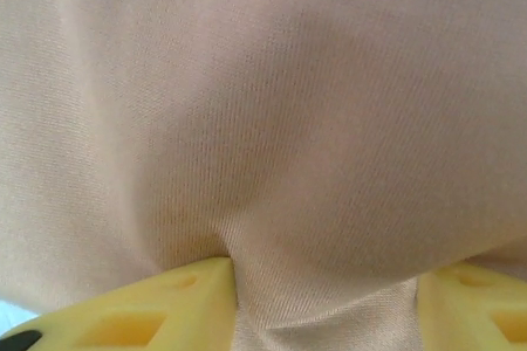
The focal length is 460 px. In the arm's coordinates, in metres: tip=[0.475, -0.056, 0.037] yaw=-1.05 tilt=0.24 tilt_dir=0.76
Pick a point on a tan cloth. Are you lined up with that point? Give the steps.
Tan cloth: pixel (350, 60)
Spot straight below the gripper: (326, 281)
Error right in the image ≈ 0.005 m
Error up in the image ≈ 0.045 m
Image right, in the arm's axes = (cos(yaw), sin(yaw)) = (cos(-1.05), sin(-1.05)) = (0.498, -0.867)
Image up, in the arm's axes = (-sin(yaw), cos(yaw)) = (0.867, 0.498)
Move = error right × image right + error up × image up = 0.005 × (0.498, -0.867) + 0.045 × (0.867, 0.498) = (0.042, 0.018) m
New position = tip + move = (0.475, -0.056) + (0.042, 0.018) = (0.517, -0.038) m
Length of the move = √(0.042² + 0.018²) = 0.046 m
Lined up (within 0.02 m)? 0.046 ≥ 0.02, so no
